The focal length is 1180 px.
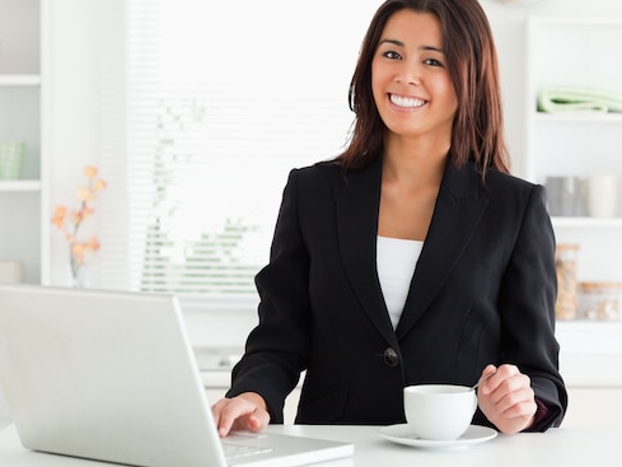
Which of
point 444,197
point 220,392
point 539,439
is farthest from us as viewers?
point 220,392

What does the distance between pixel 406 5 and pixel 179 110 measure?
2128 mm

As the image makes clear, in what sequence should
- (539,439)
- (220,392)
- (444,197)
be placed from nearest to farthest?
(539,439) → (444,197) → (220,392)

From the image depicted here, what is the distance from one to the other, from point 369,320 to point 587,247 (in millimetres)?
2283

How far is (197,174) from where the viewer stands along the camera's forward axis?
402 cm

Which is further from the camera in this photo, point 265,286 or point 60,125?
point 60,125

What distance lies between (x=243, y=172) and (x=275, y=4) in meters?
0.58

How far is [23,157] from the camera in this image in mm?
3858

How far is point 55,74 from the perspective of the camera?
157 inches

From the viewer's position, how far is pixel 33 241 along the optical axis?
3.96 metres

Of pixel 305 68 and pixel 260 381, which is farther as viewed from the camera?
pixel 305 68

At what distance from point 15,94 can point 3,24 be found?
9.5 inches

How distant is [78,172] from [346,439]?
8.54 feet

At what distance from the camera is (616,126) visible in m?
3.98

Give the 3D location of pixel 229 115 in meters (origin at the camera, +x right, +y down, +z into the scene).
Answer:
(-0.28, -0.40, 4.01)

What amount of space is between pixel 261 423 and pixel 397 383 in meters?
0.31

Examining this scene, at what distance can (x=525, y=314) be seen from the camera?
1867 millimetres

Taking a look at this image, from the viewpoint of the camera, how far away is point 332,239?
195 cm

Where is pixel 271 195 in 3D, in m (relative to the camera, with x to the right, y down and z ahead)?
(-0.13, -0.13, 4.01)

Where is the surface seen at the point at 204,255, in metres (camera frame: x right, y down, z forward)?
(-0.36, 0.07, 4.02)

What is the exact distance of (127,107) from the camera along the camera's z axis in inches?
157

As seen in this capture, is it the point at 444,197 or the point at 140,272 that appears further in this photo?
the point at 140,272

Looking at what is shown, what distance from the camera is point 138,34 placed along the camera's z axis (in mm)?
3991
